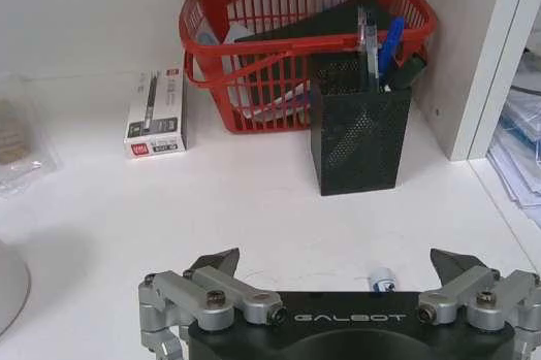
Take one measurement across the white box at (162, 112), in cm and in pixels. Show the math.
Actual span ≈ 6.2 cm
Endpoints: (129, 112), (185, 112)
Span in the image = 185 - 129 = 56 px
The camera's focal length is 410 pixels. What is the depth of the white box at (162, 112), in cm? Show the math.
Depth = focal length · actual span / span in the image = 410 · 6.2 / 56 = 45.4 cm
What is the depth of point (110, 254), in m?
0.330
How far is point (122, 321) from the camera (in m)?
0.288
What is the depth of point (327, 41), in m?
0.356
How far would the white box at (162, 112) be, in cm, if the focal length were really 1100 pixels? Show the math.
Depth = focal length · actual span / span in the image = 1100 · 6.2 / 56 = 121.8 cm
